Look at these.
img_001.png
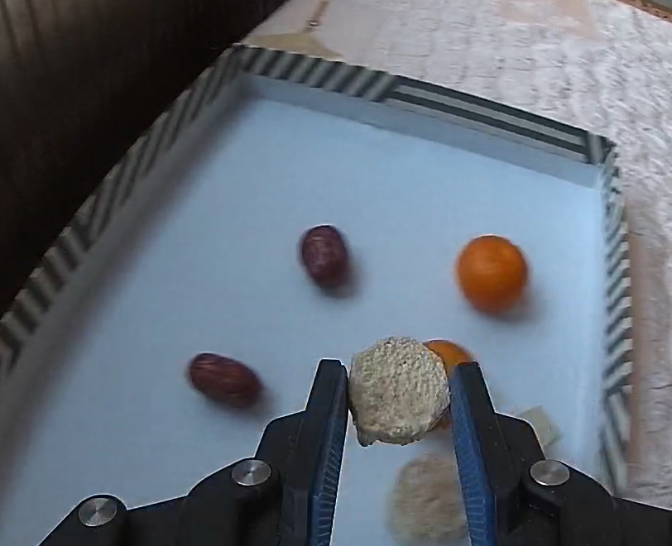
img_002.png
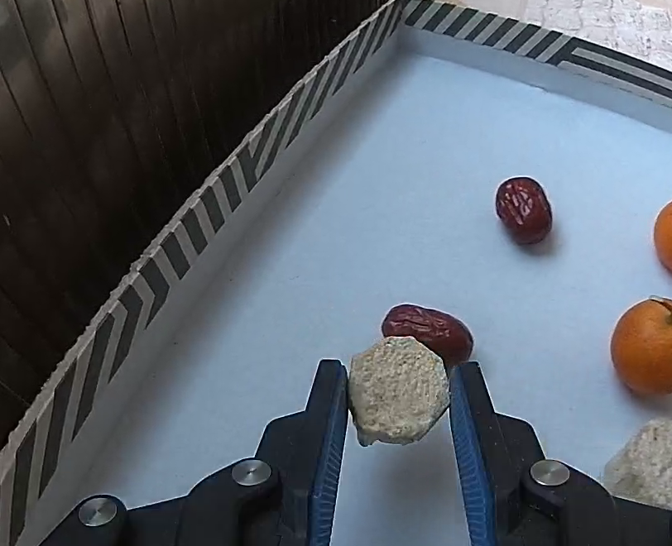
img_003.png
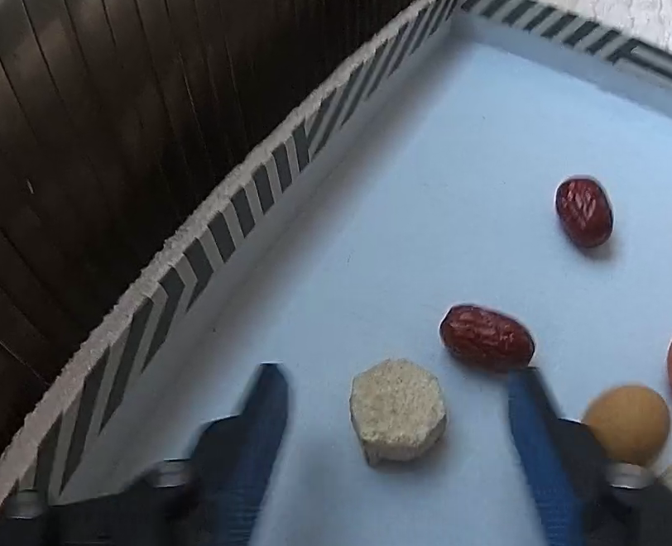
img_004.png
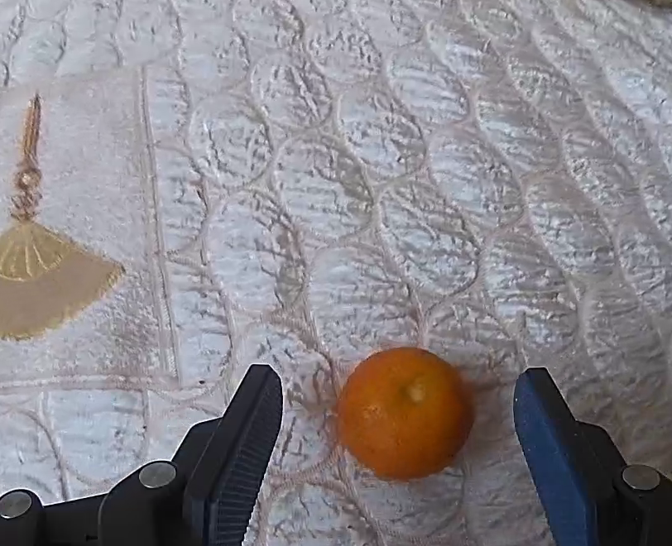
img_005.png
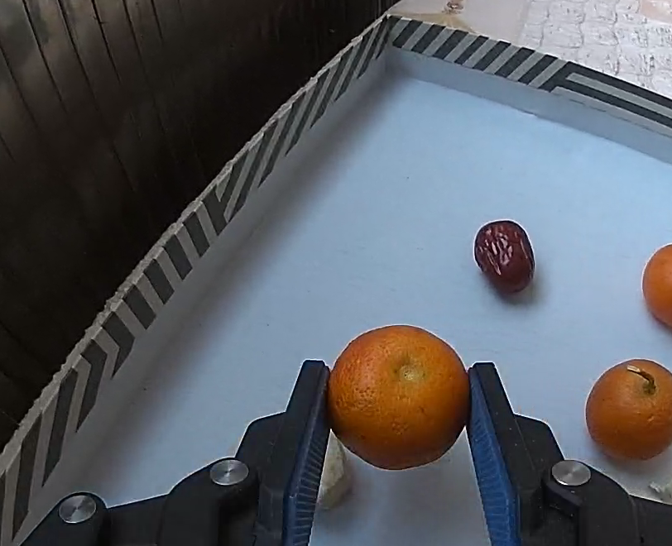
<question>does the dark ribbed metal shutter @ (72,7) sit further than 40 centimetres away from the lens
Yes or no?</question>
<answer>no</answer>
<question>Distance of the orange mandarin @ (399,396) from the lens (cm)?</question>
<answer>10.3 centimetres</answer>
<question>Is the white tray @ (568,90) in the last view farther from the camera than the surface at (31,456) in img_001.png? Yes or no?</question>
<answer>yes</answer>
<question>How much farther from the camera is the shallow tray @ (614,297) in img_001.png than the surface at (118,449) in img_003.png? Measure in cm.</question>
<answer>5.7 centimetres</answer>
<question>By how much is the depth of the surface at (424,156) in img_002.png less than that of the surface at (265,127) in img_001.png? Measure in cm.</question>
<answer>6.1 centimetres</answer>
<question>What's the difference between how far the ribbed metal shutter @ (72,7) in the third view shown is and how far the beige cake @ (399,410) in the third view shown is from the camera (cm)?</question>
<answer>7.4 centimetres</answer>
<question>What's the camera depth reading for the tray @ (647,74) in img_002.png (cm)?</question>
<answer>21.2 centimetres</answer>
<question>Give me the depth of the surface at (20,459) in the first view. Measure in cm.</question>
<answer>16.5 centimetres</answer>
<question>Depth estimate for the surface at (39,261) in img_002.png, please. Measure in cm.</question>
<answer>26.5 centimetres</answer>
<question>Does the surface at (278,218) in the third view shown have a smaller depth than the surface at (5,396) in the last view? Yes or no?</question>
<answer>yes</answer>
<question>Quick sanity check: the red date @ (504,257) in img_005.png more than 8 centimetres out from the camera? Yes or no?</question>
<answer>yes</answer>
